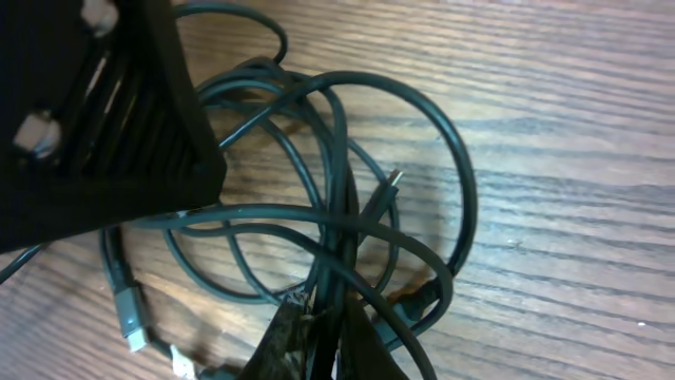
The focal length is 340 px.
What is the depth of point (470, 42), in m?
0.158
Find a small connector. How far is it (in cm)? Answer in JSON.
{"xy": [132, 315], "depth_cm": 16.3}
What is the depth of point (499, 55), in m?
0.155
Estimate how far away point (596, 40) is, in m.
0.148
